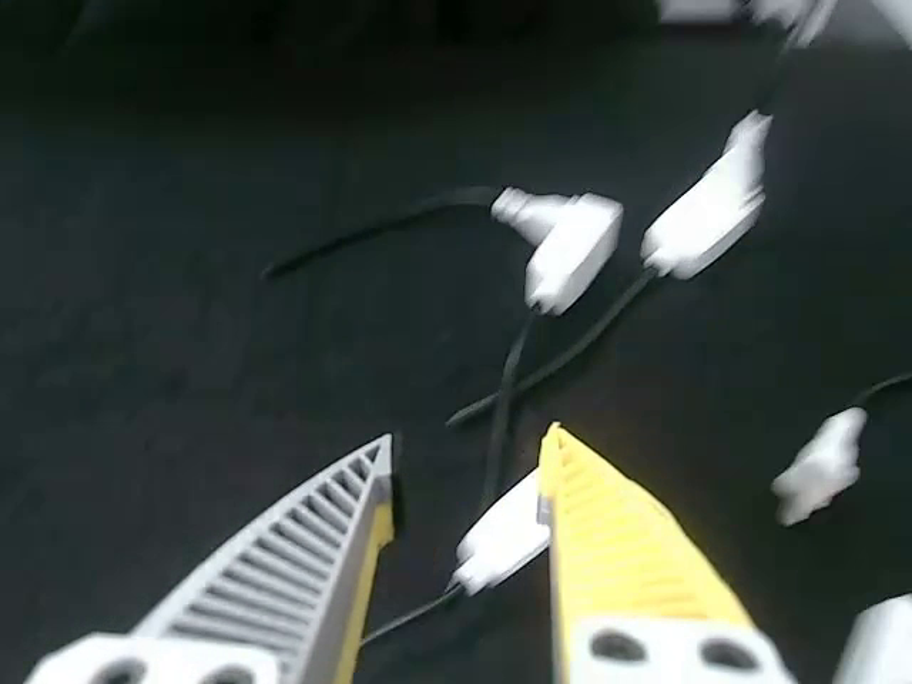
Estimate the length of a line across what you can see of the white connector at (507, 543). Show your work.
Real size: about 2.1 cm
Edge pixels: (482, 516), (525, 564)
Size in pixels = sqrt((525 - 482)^2 + (564 - 516)^2) = 64 px
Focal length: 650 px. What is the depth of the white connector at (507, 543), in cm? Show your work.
Distance = focal length * real size / size in pixels = 650 * 2.1 / 64 = 21.3 cm
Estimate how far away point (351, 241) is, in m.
0.318
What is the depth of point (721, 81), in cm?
37.9
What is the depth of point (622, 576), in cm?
8.6
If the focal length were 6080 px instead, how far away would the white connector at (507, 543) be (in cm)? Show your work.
Distance = focal length * real size / size in pixels = 6080 * 2.1 / 64 = 199.5 cm
